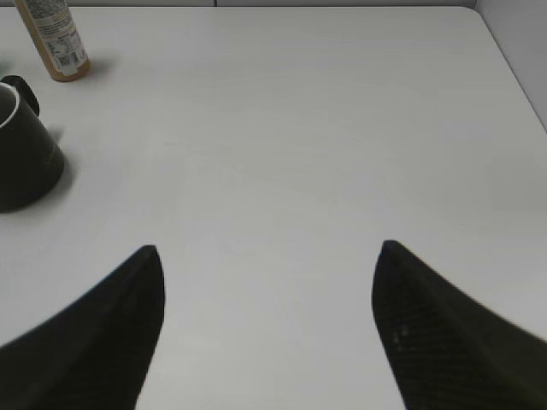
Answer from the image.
**Determine the left-right offset of the mug near x=21, y=159 from the fingertips.
A: 21.0 centimeters to the left B: 21.0 centimeters to the right**
A: 21.0 centimeters to the left

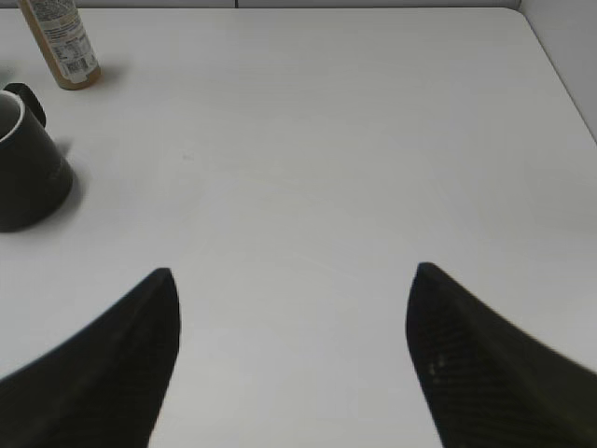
**Determine the left-right offset of the black mug near x=29, y=169 from the fingertips.
A: 20.8 centimeters to the left B: 20.8 centimeters to the right**
A: 20.8 centimeters to the left

